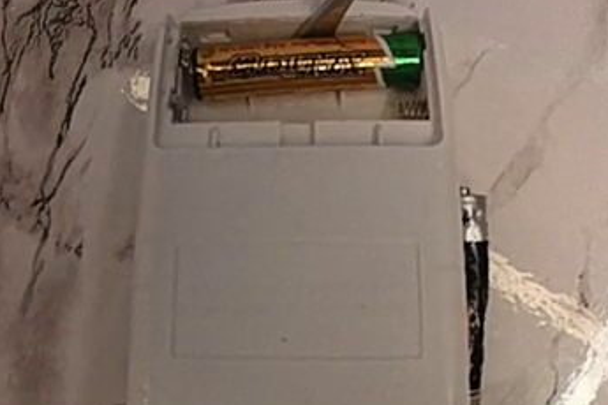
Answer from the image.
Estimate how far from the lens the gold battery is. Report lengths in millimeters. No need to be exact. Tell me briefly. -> Roughly 105mm.
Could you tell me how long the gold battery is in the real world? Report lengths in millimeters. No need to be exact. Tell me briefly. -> Best guess, 43mm.
